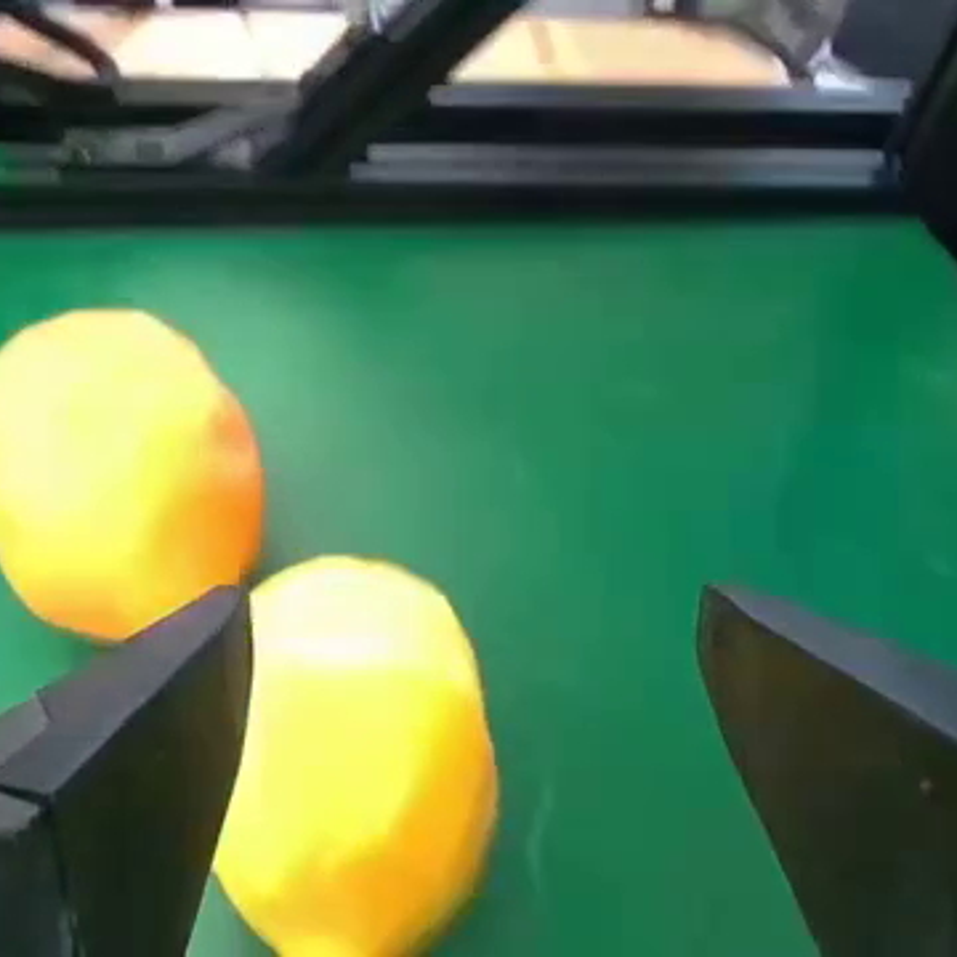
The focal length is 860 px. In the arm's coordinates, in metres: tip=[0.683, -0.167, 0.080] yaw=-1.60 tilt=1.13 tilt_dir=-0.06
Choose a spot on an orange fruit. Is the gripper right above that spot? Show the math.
Orange fruit: pixel (110, 506)
Spot straight below the gripper: (456, 727)
Error right in the picture ~ -0.059 m
Error up in the picture ~ 0.039 m
Picture right, in the arm's axes = (cos(yaw), sin(yaw)) = (cos(-1.60), sin(-1.60)) = (-0.029, -1.000)
Picture up, in the arm's axes = (-sin(yaw), cos(yaw)) = (1.000, -0.029)
Move = error right * picture right + error up * picture up = -0.059 * (-0.029, -1.000) + 0.039 * (1.000, -0.029) = (0.041, 0.058) m
Target = tip + move = (0.683, -0.167) + (0.041, 0.058) = (0.724, -0.109) m
Length of the move = sqrt(0.041**2 + 0.058**2) = 0.071 m
Lined up (within 0.02 m)? 0.071 >= 0.02, so no
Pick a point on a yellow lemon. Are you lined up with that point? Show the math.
Yellow lemon: pixel (365, 758)
Spot straight below the gripper: (456, 727)
Error right in the picture ~ -0.013 m
Error up in the picture ~ -0.005 m
Picture right, in the arm's axes = (cos(yaw), sin(yaw)) = (cos(-1.60), sin(-1.60)) = (-0.029, -1.000)
Picture up, in the arm's axes = (-sin(yaw), cos(yaw)) = (1.000, -0.029)
Move = error right * picture right + error up * picture up = -0.013 * (-0.029, -1.000) + (-0.005) * (1.000, -0.029) = (-0.005, 0.013) m
Target = tip + move = (0.683, -0.167) + (-0.005, 0.013) = (0.678, -0.154) m
Length of the move = sqrt((-0.005)**2 + 0.013**2) = 0.014 m
Lined up (within 0.02 m)? 0.014 < 0.02, so yes
